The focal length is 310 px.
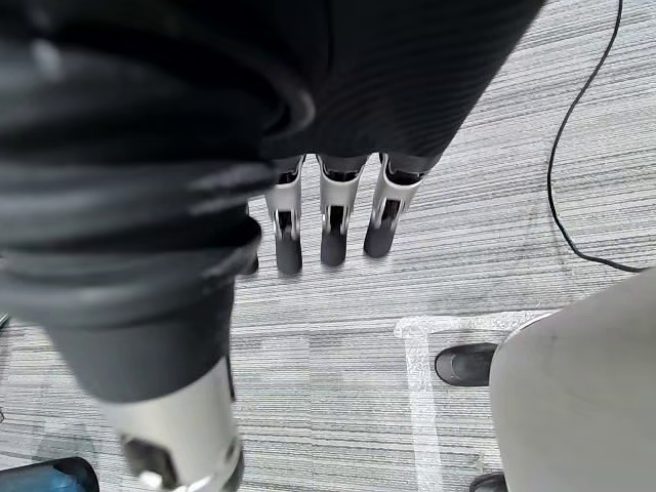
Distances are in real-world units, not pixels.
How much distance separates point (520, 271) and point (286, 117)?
57.0 centimetres

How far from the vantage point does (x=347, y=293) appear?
1.951 feet

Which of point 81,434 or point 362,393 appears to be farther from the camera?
point 81,434

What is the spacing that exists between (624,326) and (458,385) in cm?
42.9

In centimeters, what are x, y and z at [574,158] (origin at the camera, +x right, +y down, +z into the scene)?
(42.7, -16.9, 51.3)

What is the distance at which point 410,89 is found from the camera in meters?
0.054

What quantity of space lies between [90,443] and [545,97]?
48.65 inches

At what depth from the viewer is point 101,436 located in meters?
0.750

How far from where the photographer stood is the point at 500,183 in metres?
0.542

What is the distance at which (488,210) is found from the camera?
54.1 cm

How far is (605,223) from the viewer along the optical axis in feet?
1.597

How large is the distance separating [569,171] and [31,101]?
66.9 centimetres

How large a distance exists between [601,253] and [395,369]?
37.5 centimetres

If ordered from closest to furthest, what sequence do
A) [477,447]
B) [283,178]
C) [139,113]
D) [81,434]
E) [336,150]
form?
[139,113] → [336,150] → [283,178] → [477,447] → [81,434]

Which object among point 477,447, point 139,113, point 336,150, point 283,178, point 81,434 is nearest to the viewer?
point 139,113

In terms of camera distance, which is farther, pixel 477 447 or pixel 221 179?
pixel 477 447

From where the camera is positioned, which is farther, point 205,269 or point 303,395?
point 303,395

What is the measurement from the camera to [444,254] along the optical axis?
1.806 ft

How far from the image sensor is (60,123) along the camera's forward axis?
3.6cm

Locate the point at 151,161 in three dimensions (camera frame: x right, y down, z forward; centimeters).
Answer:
(-2.3, -1.4, 4.3)

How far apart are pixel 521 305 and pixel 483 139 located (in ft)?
0.987

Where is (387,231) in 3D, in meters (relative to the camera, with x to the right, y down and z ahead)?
(0.034, -0.014, 0.153)

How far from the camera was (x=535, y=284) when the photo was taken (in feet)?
1.645
